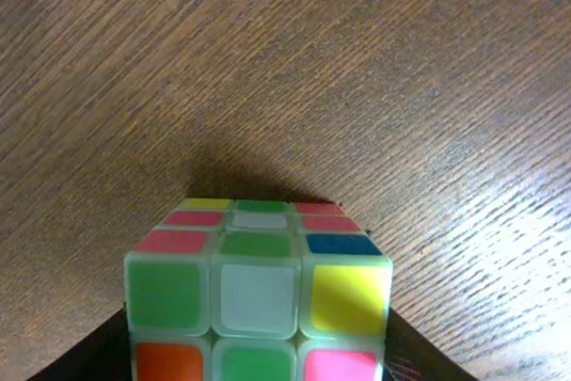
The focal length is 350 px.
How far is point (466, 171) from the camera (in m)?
0.12
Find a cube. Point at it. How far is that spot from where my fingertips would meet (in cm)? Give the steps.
Where the fingertips would meet: at (243, 318), depth ≈ 9.5 cm
Cube: at (255, 259), depth ≈ 7.2 cm
Forward = object depth - fingertip depth = 7.2 - 9.5 = -2.3 cm
Right of the fingertips ≈ 0.3 cm
Down from the fingertips ≈ -2.0 cm
Total distance = √(forward² + right² + down²) = √((-2.3)² + 0.3² + (-2.0)²) = 3.1 cm
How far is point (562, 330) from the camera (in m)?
0.13
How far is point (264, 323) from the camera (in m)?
0.07
